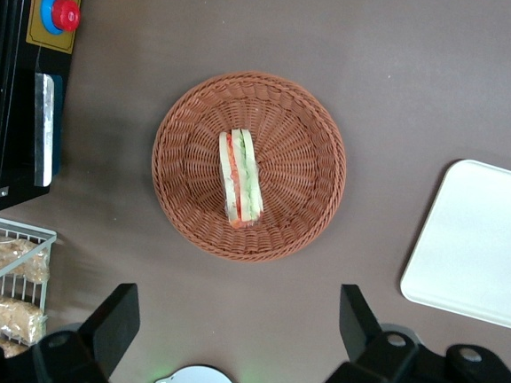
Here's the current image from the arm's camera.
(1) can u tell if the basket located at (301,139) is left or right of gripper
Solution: Right
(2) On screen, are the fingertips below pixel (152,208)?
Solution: Yes
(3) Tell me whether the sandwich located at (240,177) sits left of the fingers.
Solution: Yes
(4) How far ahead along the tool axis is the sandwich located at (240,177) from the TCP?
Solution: Roughly 32 centimetres
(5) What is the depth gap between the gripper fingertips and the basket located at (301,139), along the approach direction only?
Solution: Roughly 39 centimetres
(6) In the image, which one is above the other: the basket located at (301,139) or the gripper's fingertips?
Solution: The basket located at (301,139)
